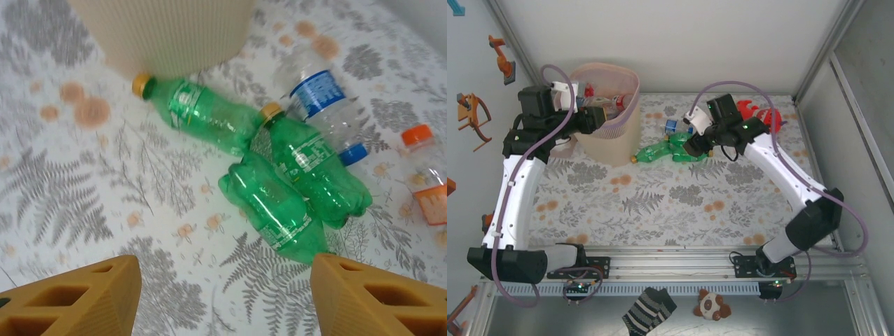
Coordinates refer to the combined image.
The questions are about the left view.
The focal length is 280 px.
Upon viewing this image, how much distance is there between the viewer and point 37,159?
34.2cm

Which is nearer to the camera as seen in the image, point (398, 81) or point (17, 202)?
point (17, 202)

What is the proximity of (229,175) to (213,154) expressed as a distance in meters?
0.064

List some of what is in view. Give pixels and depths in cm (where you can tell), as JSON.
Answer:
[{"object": "clear blue-labelled bottle", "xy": [321, 105]}, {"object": "small orange-capped bottle", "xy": [426, 175], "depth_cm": 35.2}]

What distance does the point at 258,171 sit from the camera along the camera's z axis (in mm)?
296

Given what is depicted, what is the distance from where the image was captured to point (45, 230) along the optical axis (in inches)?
12.59

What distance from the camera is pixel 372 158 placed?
0.358 m

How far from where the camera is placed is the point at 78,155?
34.5 centimetres

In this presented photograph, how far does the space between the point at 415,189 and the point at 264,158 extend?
203 mm

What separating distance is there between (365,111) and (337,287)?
1.181 ft

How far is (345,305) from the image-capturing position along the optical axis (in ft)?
0.227

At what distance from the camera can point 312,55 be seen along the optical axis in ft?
1.118

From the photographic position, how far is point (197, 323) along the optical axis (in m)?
0.299

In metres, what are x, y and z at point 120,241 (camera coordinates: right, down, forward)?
(-0.121, 0.086, 0.319)

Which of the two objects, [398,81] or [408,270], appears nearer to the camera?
[408,270]

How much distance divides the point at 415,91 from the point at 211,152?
301 mm

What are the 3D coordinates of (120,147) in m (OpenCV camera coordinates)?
(-0.132, -0.026, 0.350)
